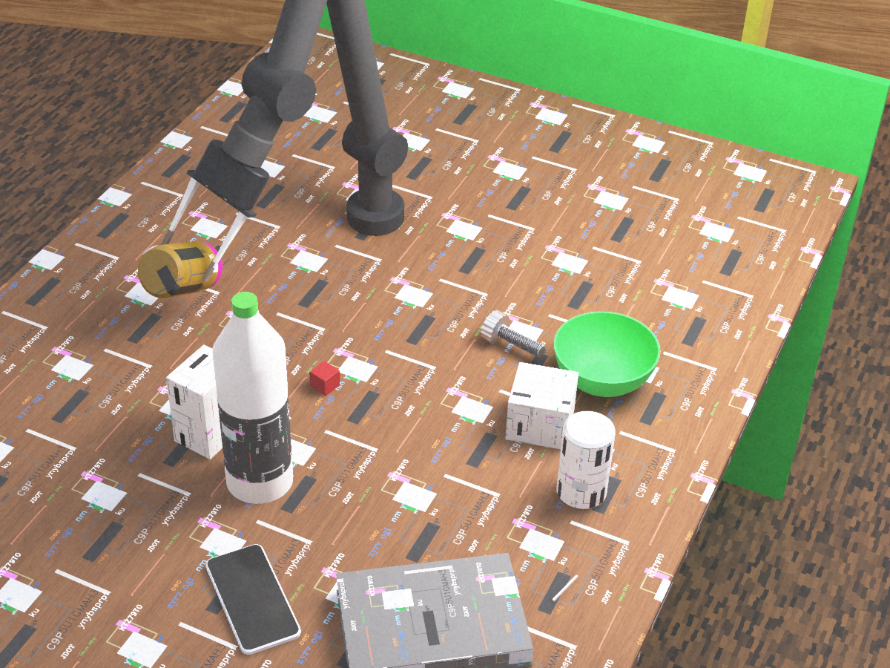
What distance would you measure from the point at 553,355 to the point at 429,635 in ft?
1.81

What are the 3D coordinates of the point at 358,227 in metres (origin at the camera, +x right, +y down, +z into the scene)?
(-0.136, -0.168, 2.372)

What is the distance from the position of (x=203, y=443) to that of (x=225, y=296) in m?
0.33

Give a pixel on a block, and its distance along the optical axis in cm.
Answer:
[324, 378], 209.2 cm

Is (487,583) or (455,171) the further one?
(455,171)

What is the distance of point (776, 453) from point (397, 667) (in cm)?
145.2

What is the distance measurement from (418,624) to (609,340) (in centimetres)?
58.3

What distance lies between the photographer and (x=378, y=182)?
2.33m

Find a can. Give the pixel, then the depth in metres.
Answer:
(585, 459), 1.897 metres

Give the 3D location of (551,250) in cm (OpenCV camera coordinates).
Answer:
(16.7, -13.1, 236.2)

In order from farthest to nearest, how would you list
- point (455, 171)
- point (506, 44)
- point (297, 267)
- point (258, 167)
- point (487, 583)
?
point (506, 44), point (455, 171), point (297, 267), point (258, 167), point (487, 583)

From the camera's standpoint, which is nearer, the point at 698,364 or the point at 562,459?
the point at 562,459

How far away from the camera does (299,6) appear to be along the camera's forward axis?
2010mm

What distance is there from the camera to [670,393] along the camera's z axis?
2.13 m

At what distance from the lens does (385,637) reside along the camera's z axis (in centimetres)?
176.5

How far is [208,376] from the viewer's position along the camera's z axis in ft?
6.43

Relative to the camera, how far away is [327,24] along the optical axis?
2832mm

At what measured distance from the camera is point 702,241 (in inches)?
94.02

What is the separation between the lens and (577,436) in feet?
6.21
